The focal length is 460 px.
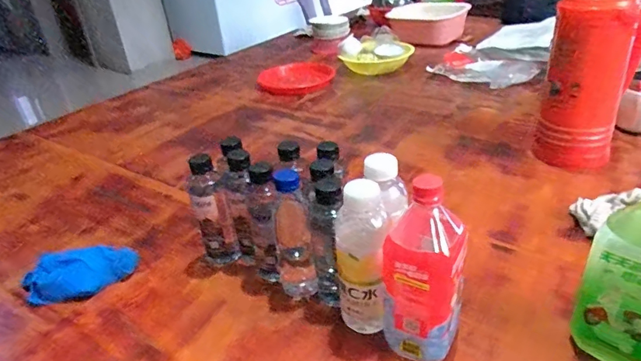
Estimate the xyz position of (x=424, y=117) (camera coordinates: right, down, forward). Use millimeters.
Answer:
(255, -155, 1114)

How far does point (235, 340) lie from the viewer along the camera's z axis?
0.570 m

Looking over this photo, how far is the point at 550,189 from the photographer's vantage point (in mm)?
780

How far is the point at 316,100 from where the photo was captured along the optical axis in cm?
132.4

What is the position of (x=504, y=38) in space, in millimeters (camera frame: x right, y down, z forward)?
(636, -491, 1572)

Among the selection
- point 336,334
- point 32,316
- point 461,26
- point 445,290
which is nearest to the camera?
point 445,290

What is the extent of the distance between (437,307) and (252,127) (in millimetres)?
845

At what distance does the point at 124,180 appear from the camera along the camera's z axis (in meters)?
1.067

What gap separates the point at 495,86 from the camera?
1.219 metres

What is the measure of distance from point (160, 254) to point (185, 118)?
0.632 meters

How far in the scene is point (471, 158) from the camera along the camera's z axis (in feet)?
2.927

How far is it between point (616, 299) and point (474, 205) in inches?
11.55

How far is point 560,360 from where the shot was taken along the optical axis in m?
0.500

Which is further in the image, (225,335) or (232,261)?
(232,261)

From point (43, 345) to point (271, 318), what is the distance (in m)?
0.300

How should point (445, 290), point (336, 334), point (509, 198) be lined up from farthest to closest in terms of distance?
point (509, 198) > point (336, 334) > point (445, 290)

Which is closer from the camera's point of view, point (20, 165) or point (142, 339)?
point (142, 339)

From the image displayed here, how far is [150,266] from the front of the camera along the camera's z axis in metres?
0.728

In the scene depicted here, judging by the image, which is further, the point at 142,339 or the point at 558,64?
the point at 558,64

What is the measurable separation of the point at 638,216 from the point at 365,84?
40.21 inches

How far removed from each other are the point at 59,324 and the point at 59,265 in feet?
0.351

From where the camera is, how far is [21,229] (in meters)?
0.898

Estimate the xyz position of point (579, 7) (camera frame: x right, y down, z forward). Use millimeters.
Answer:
(433, -288, 762)
